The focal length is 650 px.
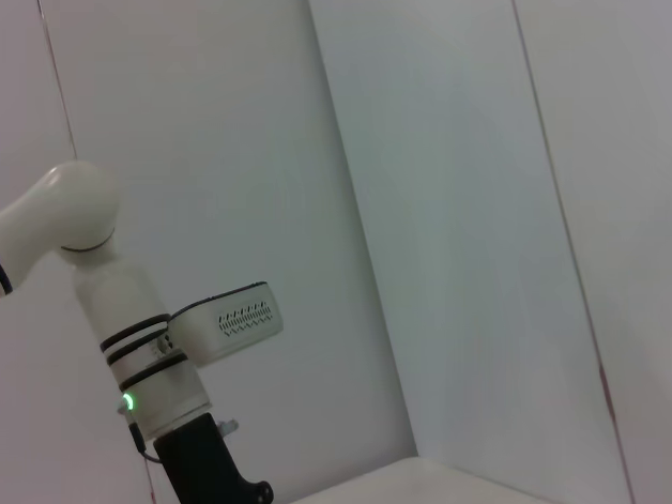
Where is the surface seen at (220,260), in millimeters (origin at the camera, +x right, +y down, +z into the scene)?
(-146, 11, 822)

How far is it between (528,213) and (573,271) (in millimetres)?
68

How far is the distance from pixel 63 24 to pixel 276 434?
55.8 centimetres

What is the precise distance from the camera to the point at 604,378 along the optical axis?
0.559m

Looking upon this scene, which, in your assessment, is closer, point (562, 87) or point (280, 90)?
point (562, 87)

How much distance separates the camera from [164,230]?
2.592ft

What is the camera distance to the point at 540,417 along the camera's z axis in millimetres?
646

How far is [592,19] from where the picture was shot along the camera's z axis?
49.0 centimetres

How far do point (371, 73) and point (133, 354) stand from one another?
473mm

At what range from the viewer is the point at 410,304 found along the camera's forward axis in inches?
32.37

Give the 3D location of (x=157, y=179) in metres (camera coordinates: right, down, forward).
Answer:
(-0.215, -0.088, 0.789)

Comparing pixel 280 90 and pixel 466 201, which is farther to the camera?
pixel 280 90

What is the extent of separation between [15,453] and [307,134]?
1.703ft

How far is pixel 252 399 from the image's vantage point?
0.833 metres

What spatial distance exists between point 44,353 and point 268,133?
15.02 inches

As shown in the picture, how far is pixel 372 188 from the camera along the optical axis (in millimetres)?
842

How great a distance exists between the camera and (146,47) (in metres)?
0.792

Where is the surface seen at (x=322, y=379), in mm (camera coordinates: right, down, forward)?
(-18, 173, 881)

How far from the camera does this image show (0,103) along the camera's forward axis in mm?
712

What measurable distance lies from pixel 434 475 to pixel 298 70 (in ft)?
1.851
